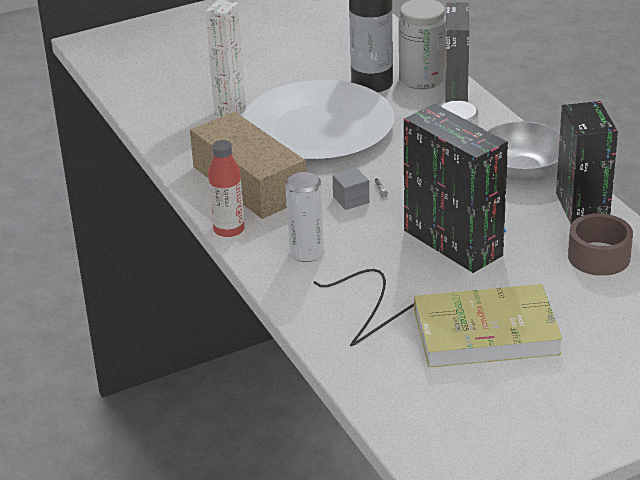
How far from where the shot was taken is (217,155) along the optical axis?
90.77 inches

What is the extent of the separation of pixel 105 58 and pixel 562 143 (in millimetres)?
943

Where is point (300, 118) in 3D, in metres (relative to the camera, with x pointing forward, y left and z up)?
(2.656, 0.034, 0.211)

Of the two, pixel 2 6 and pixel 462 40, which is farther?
pixel 2 6

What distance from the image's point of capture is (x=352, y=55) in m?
2.706

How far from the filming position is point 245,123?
2512mm

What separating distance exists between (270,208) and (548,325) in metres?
0.518

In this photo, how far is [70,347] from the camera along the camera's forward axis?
361.3 centimetres

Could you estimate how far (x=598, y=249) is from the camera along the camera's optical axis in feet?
7.346

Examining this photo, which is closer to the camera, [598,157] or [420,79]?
[598,157]

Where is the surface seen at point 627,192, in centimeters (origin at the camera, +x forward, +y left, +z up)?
(406.1, -81.8, 12.6)

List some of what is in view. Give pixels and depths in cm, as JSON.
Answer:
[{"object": "box", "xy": [586, 159], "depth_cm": 230.4}]

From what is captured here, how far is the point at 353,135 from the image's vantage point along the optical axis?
260.4cm

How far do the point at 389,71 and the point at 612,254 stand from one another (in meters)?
0.651

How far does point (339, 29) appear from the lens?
115.26 inches

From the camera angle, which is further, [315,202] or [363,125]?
[363,125]

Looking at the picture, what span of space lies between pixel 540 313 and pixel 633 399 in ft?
0.623

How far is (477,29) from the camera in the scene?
483.6 cm
